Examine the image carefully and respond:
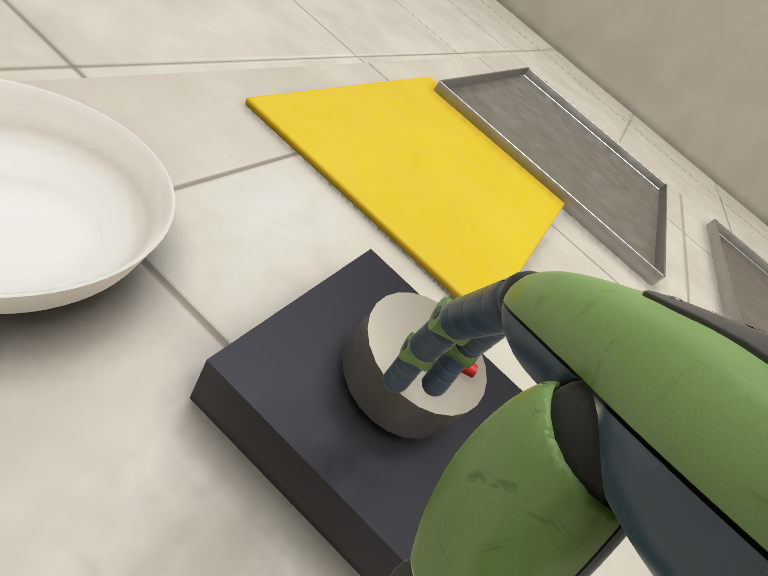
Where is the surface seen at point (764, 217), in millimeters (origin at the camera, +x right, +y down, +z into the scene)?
(2146, -398, 2474)

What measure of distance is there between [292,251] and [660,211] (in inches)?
43.38

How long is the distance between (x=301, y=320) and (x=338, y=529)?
0.130 m

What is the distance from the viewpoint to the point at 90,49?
0.537m

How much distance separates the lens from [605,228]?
2.651 feet

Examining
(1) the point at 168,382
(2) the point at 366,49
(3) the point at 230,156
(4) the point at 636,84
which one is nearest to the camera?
(1) the point at 168,382

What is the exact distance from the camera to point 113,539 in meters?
0.221

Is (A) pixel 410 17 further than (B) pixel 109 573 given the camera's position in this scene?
Yes

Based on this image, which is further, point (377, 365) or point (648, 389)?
point (377, 365)

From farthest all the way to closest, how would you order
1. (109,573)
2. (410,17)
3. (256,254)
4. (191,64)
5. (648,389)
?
(410,17) > (191,64) > (256,254) > (109,573) > (648,389)

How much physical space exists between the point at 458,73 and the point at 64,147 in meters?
0.933

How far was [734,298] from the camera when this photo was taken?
3.063ft

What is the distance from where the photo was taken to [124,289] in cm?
30.5

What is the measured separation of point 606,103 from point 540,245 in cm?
209.5

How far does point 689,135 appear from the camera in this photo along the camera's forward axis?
8.160 feet

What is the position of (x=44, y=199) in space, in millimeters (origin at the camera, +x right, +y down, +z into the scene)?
(-239, -62, 309)

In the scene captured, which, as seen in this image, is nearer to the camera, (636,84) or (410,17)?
(410,17)

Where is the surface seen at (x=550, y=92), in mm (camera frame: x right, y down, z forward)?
(521, -611, 1372)

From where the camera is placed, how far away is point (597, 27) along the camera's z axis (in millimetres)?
2489

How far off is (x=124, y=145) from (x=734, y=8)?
9.778 ft

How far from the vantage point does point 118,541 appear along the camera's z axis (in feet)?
0.727

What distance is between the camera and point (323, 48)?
2.940 ft

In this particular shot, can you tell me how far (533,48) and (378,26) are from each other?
4.684 feet
